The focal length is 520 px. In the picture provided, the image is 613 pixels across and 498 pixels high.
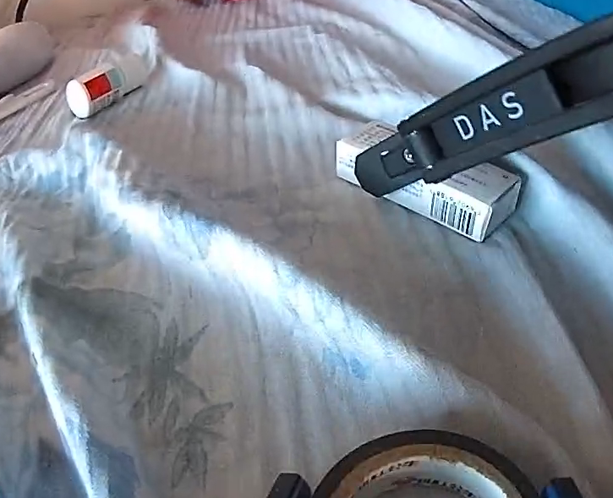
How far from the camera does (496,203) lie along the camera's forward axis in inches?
6.64

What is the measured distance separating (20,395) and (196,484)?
7.6cm

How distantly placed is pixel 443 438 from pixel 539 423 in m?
0.03

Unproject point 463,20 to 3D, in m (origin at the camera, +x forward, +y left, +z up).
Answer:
(0.316, -0.095, 0.158)

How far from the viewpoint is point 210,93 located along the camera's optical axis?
0.29 meters

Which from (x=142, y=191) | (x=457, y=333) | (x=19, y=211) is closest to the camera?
(x=457, y=333)

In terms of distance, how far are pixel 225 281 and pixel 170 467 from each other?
67 mm

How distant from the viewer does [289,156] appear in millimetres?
226

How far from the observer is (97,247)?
0.659ft

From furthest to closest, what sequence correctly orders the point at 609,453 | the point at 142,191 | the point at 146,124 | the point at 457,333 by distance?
the point at 146,124 → the point at 142,191 → the point at 457,333 → the point at 609,453

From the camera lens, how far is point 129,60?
32.0 centimetres

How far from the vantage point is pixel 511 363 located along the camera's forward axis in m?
0.13

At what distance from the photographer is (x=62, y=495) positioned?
0.402ft

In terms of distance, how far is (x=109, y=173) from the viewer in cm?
22.8

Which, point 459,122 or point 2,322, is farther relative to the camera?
point 2,322

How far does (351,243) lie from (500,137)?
0.08m

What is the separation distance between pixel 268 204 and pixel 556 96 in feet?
0.42

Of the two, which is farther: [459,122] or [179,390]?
[179,390]

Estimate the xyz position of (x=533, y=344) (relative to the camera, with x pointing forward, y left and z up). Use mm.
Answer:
(135, -64, -26)

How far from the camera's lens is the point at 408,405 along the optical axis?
12.8cm

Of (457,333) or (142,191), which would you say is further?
(142,191)

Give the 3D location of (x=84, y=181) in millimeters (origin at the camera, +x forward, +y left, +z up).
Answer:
(240, 110, 37)

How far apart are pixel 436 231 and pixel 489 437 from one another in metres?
0.08
